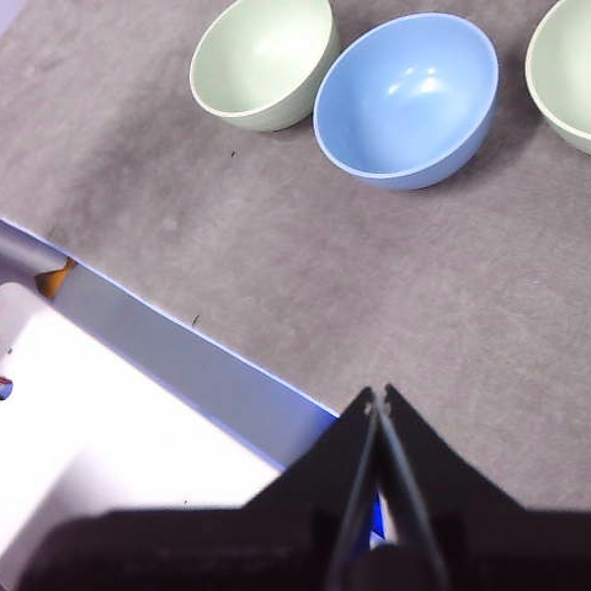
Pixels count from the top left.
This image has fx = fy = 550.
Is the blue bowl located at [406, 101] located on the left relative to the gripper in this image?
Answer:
No
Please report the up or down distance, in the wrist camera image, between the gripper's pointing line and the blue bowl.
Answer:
5.5 centimetres up
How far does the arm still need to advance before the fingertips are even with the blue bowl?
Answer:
35.7 centimetres
